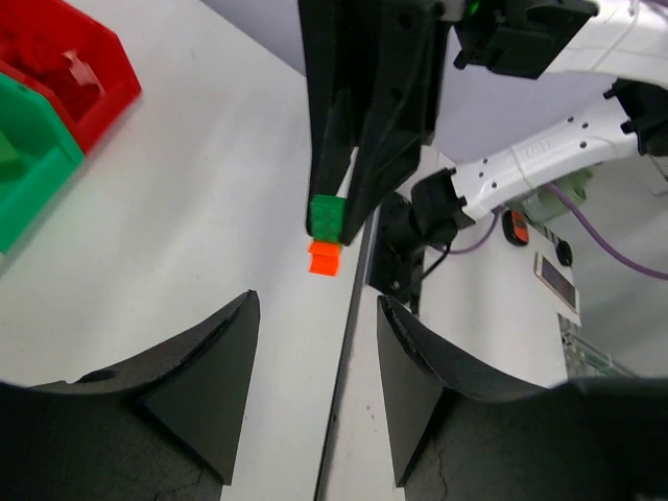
1. Between the surface at 120,373 and the surface at 133,73, which is further from where the shot was taken?
surface at 133,73
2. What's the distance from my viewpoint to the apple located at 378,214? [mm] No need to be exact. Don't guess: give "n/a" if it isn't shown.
n/a
3. Find which of the surface at 379,375 and the orange brick located at 325,258 lies farther from the camera. Don't guess: give "n/a" if it isn't shown.
surface at 379,375
